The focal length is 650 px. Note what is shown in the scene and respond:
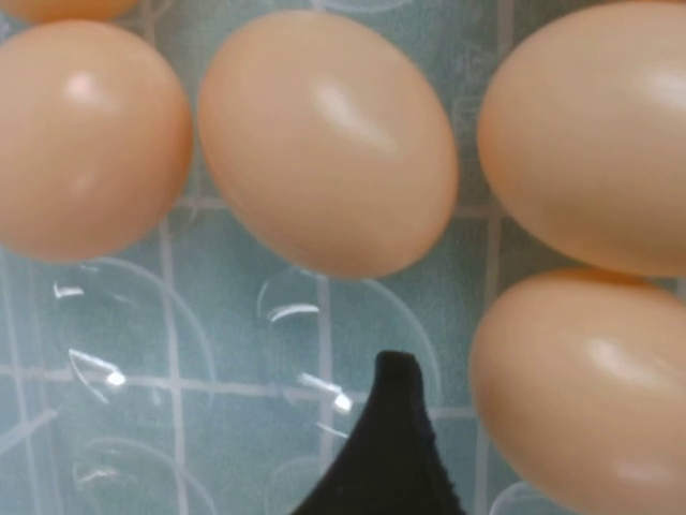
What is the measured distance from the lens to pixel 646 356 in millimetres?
112

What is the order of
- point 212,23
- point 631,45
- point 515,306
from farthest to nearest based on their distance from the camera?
point 212,23 > point 515,306 > point 631,45

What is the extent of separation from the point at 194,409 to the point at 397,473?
122 millimetres

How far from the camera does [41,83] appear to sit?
121 mm

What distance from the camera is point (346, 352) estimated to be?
170 millimetres

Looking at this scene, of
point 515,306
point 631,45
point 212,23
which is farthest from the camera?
point 212,23

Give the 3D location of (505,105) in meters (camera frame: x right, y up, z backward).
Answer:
(0.027, 0.027, -0.112)

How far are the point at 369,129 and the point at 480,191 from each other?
0.149 ft

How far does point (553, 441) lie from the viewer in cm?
11.7

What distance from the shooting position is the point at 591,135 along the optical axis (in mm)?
104

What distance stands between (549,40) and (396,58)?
0.027 m

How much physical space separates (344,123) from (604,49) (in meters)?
0.043

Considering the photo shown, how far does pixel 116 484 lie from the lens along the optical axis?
0.193 metres

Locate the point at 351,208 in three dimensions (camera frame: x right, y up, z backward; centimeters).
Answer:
(0.1, 1.0, -11.5)

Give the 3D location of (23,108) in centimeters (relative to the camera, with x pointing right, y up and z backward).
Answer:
(-5.9, 2.9, -12.1)

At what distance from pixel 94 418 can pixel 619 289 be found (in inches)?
5.85

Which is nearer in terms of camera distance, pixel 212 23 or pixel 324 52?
pixel 324 52

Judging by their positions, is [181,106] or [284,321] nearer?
[181,106]

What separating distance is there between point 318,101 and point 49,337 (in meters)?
0.116

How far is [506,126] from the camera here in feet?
0.364

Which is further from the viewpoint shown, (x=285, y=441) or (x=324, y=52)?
(x=285, y=441)

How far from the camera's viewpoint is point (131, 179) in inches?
5.20

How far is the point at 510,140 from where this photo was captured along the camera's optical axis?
0.362 feet
